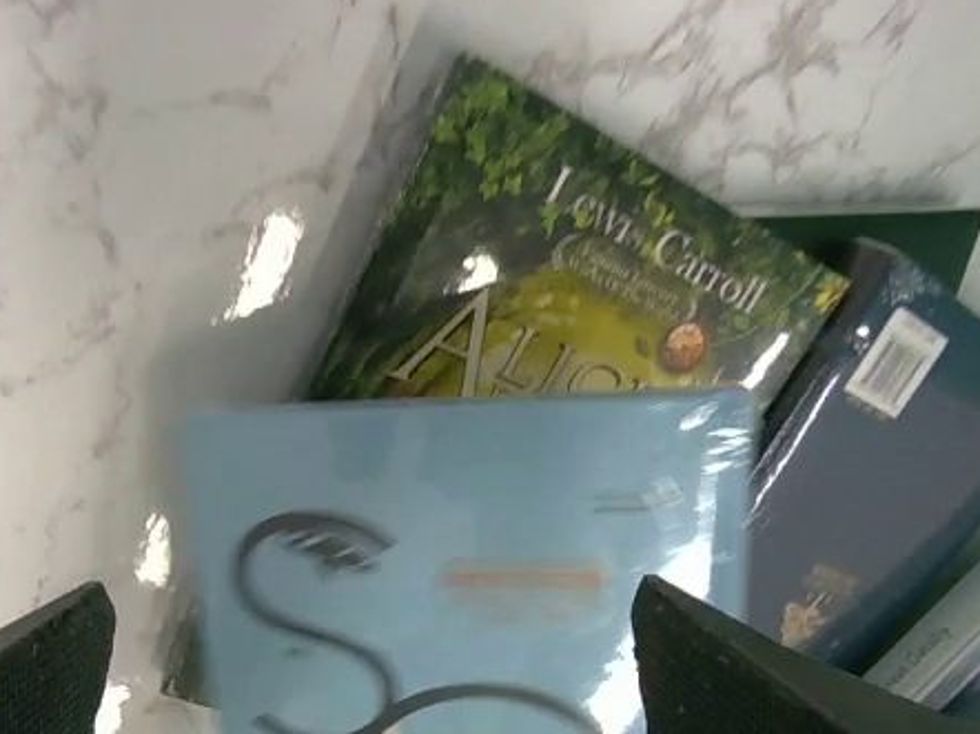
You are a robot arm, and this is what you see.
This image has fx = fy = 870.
Q1. To place the navy book at (912,413) at the horizontal centre of the image, should we move it left or right?
A) left B) right
A1. A

Q2. In comparison with the cover at (544,262), is the navy book at (912,413) positioned left or right in the photo?
A) right B) left
A2. A

Q3. In image coordinates, is the pale mint book at (420,568) located right or left of the navy book at (912,413)?
A) right B) left
A3. B

Q4. Tell me whether the pale mint book at (420,568) needs to go down or up in the image to reach the cover at (544,262).
A) down B) up
A4. B

